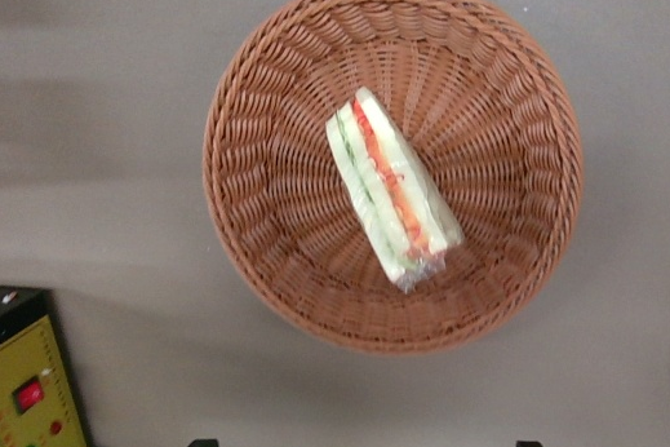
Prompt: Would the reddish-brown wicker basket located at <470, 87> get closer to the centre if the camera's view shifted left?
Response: no

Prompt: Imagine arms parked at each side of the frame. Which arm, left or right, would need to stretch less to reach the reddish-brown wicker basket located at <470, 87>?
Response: right

